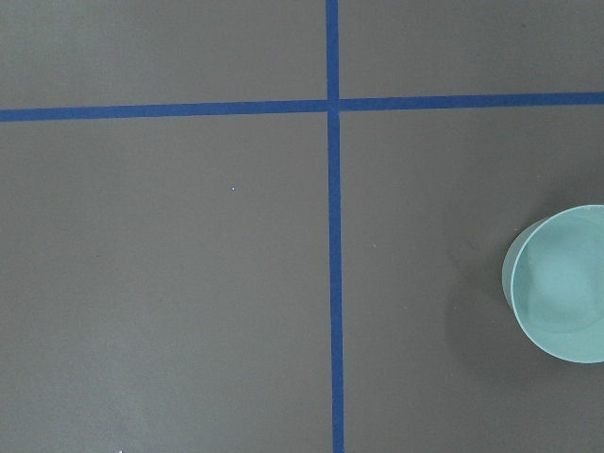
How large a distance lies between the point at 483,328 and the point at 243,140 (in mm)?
264

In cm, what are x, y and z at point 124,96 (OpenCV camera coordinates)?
(-15.2, -11.3, 37.4)

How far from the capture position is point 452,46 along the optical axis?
1.181 ft

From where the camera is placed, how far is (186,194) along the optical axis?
1.245ft

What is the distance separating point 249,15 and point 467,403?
0.383 metres

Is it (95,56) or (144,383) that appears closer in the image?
(95,56)

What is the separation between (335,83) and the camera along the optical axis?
1.202 feet

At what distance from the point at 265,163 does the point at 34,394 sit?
30.1 cm

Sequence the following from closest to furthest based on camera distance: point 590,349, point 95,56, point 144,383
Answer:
point 590,349 → point 95,56 → point 144,383

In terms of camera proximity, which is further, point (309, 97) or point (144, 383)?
point (144, 383)

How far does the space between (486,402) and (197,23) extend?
0.411 metres

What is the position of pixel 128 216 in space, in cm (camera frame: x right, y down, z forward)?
(-15.1, -1.0, 38.3)

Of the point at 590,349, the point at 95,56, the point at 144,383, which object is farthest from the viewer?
the point at 144,383

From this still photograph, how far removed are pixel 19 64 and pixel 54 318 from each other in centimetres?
22.4

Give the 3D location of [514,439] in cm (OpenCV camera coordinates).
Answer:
(18.9, 18.8, 38.8)

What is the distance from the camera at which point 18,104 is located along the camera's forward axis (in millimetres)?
379

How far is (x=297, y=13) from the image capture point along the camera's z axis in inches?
14.27

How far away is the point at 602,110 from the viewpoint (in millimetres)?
360

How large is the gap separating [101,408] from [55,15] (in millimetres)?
348

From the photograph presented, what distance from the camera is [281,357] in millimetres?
389

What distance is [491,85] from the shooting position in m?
0.362

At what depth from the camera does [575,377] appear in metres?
0.381

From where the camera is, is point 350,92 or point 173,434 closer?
point 350,92
